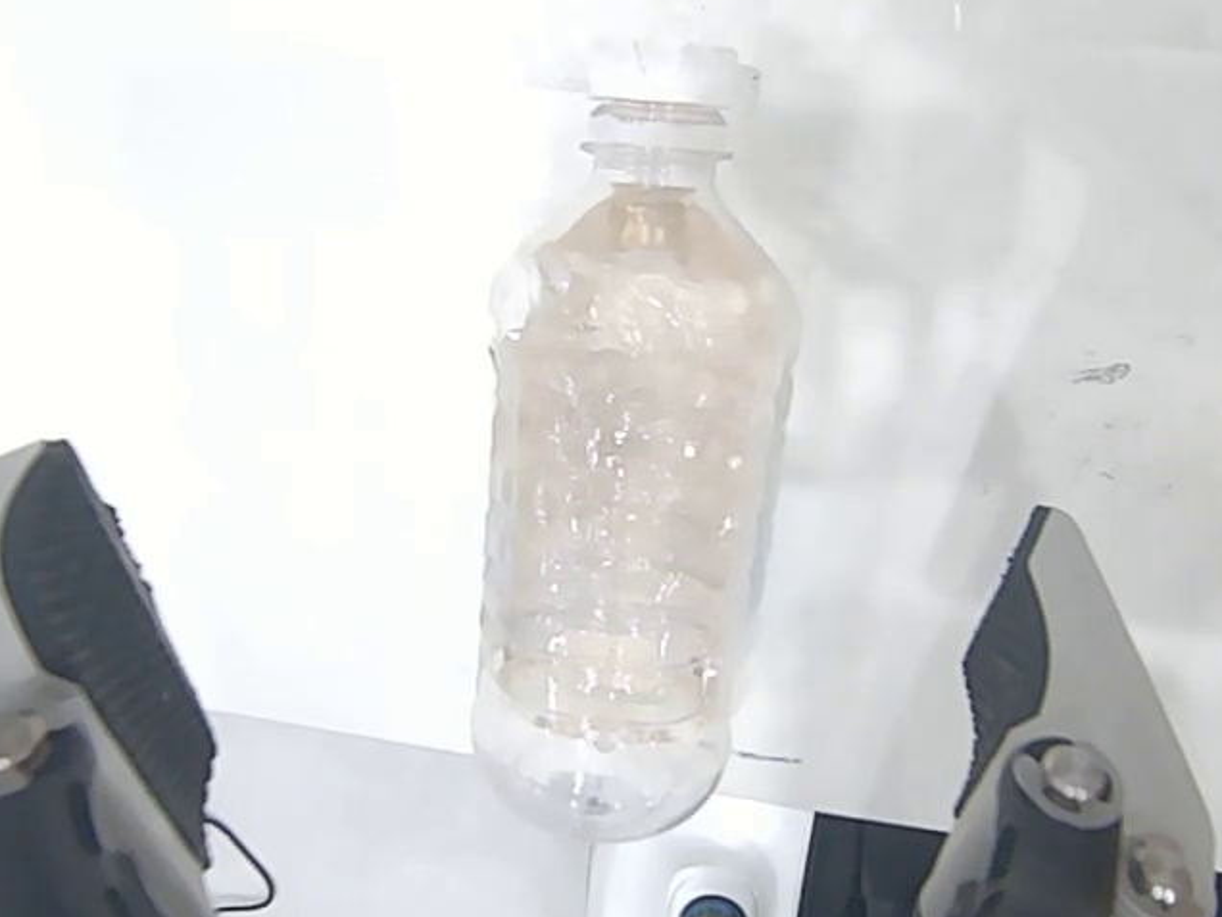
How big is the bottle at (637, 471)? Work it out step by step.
Actual size ≈ 17.5 cm
Opposite edges: (621, 838), (657, 55)
Apparent size = √((657 − 621)² + (838 − 55)²) = 784 px
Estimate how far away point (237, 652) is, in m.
0.297
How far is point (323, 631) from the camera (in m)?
0.289
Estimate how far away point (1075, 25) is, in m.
0.198
